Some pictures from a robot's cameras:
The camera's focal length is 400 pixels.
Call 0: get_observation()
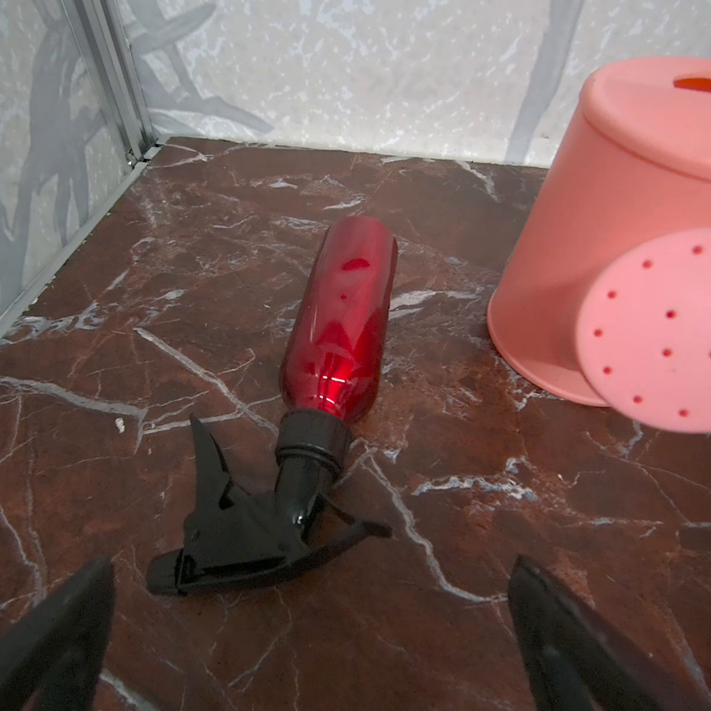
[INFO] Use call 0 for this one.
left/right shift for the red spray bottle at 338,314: 1.5cm to the right
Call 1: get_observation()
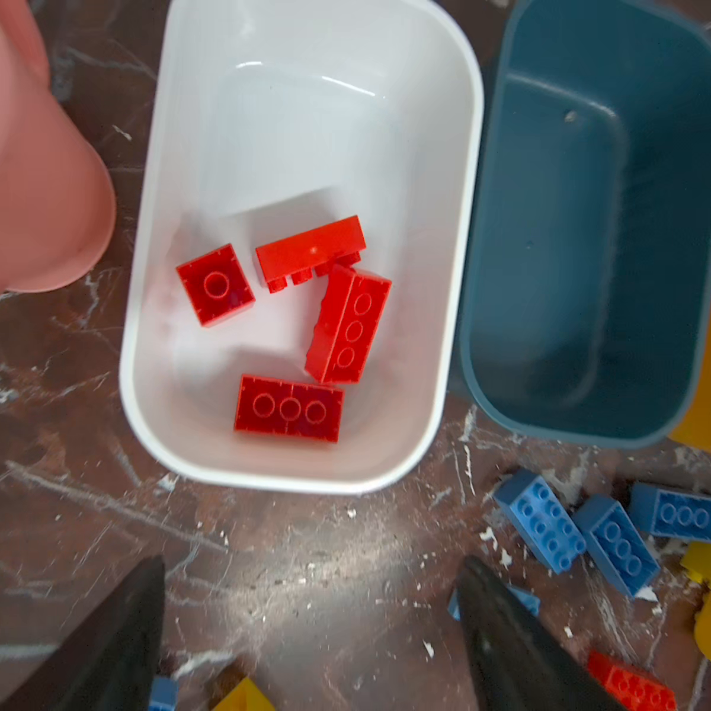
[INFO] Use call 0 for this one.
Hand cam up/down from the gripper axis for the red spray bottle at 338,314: Up
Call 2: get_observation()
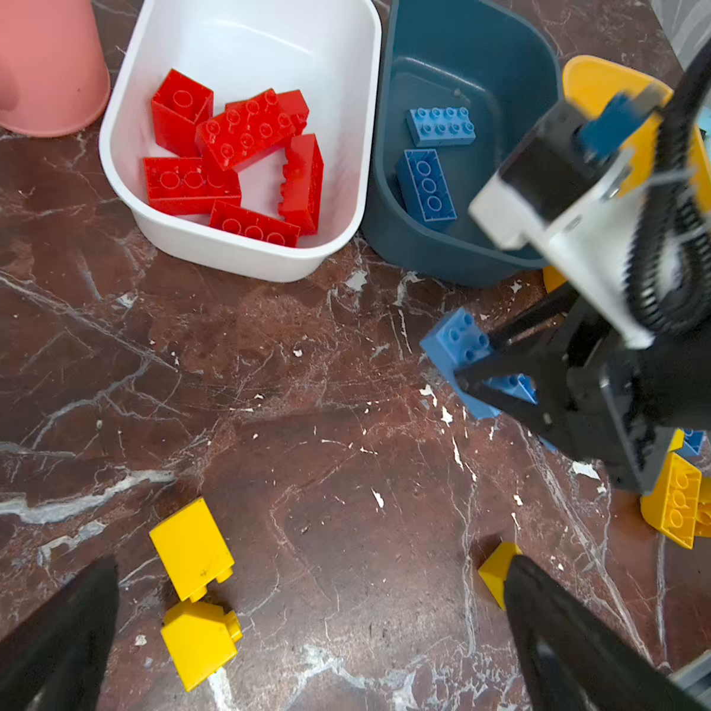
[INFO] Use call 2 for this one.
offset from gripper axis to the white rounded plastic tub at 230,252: 4.7cm to the left, then 2.9cm up
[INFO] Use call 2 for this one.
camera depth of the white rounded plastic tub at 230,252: 24.8cm
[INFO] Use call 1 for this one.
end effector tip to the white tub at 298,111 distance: 25.5cm
